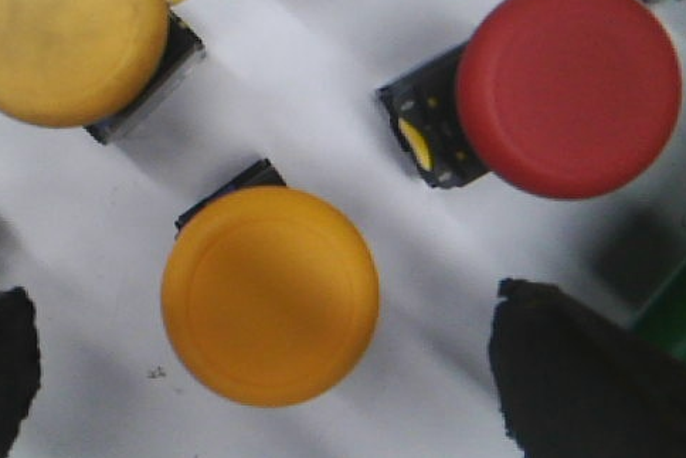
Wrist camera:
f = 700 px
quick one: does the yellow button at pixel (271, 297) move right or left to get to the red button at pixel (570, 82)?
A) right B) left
A
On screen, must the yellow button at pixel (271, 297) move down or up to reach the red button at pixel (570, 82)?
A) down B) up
B
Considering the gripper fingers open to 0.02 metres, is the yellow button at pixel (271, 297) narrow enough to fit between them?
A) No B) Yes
A
